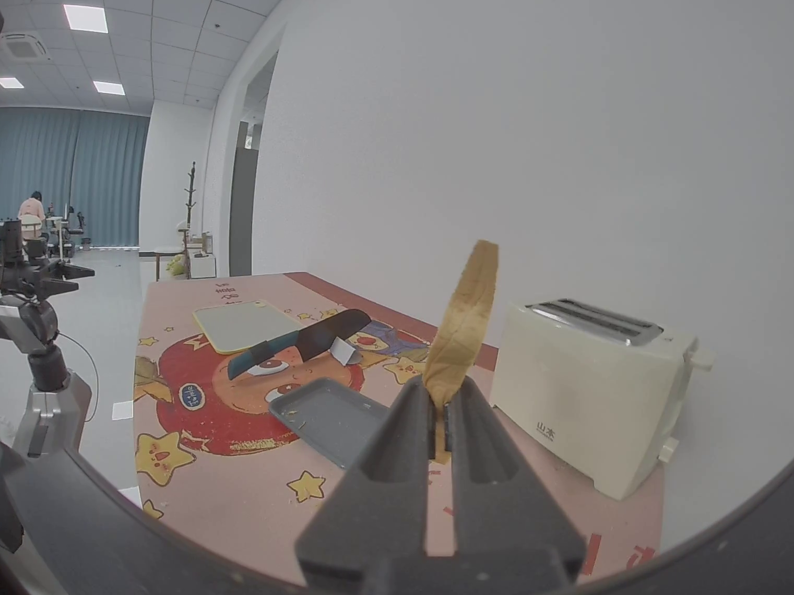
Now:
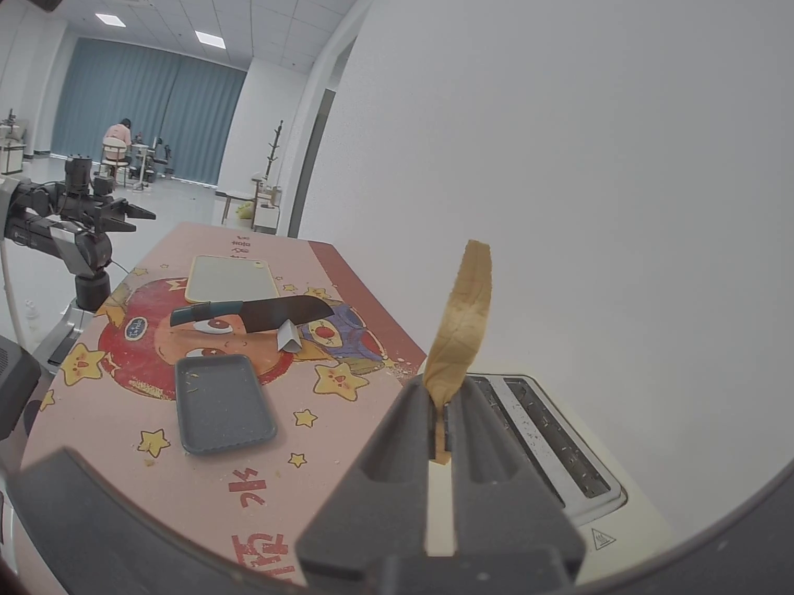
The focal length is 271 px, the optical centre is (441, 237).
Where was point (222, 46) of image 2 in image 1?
[121, 93]
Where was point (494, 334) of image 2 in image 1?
[514, 291]
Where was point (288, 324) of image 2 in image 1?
[340, 341]
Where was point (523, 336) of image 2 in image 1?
[539, 284]
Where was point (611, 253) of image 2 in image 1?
[585, 209]
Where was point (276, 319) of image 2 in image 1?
[321, 342]
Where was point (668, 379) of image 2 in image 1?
[646, 275]
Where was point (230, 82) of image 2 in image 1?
[133, 131]
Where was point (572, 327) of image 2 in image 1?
[573, 265]
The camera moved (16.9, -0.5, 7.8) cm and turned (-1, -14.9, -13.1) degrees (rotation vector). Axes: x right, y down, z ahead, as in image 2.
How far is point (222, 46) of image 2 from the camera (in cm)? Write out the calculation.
In image 1: (121, 93)
Lens distortion: too large to triangulate
Depth ≈ 329.4 cm
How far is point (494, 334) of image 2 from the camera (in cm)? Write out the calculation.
In image 1: (514, 291)
Lens distortion: small
With the camera's turn undone = (514, 291) rotated by (1, 14.9, 13.1) degrees = (580, 317)
Disparity in x = 580 − 494 = 86 px
Pixels from centre = 580 − 441 = 139 px
Depth = (focal length × move right − pixels from centre × move ahead) ÷ disparity = (271 × 16.9 − 139 × 7.8) ÷ 86 = (4579.9 − 1084.2) ÷ 86 = 3495.7 ÷ 86 = 40.6 cm
